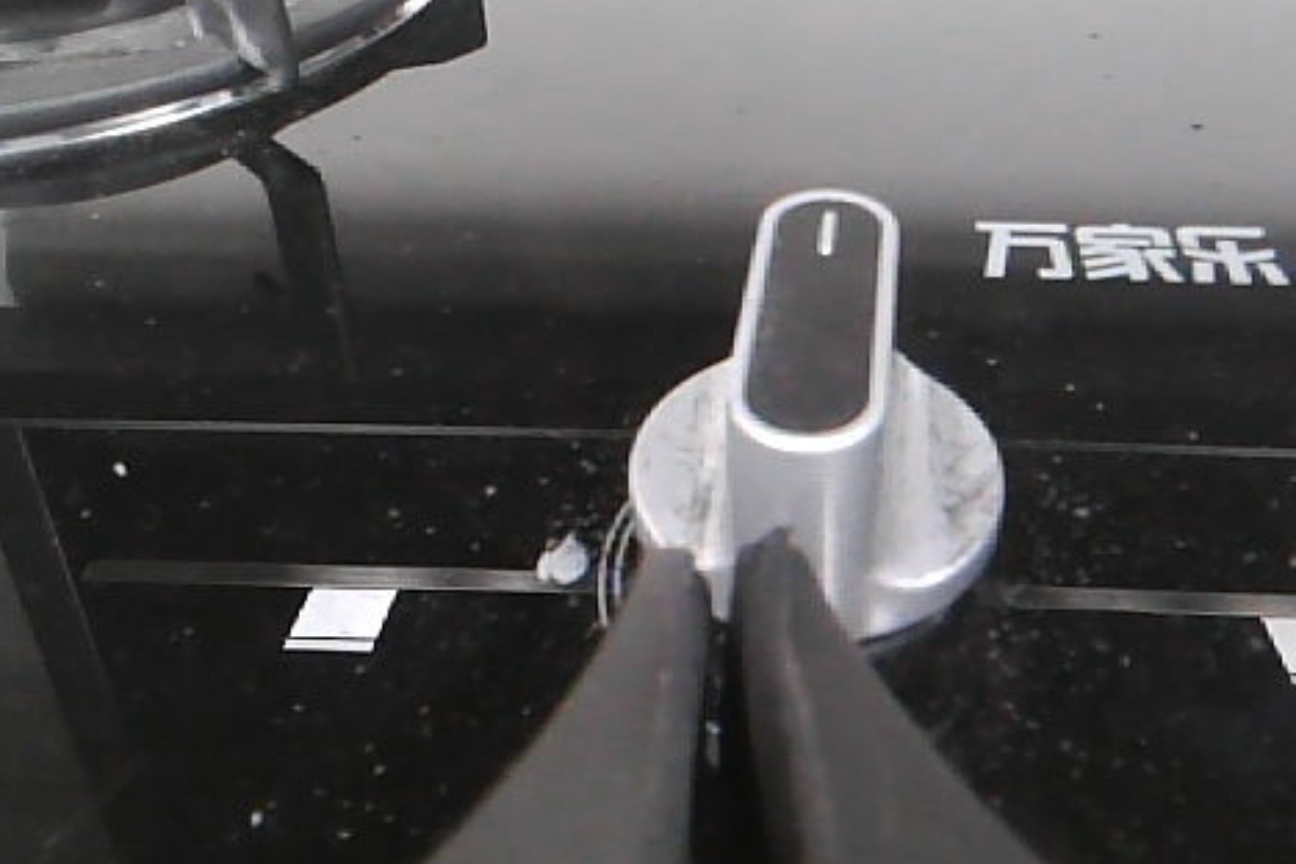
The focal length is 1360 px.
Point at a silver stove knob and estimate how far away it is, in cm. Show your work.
Position in the image: (821, 438)
Opposite edges: (739, 312), (882, 633)
Size in pixels = √((882 - 739)² + (633 - 312)²) = 351 px
Actual size ≈ 3.7 cm
Distance = focal length × actual size / size in pixels = 1360 × 3.7 / 351 = 14.3 cm
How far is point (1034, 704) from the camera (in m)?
0.154
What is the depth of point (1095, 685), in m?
0.156
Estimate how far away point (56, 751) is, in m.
0.152
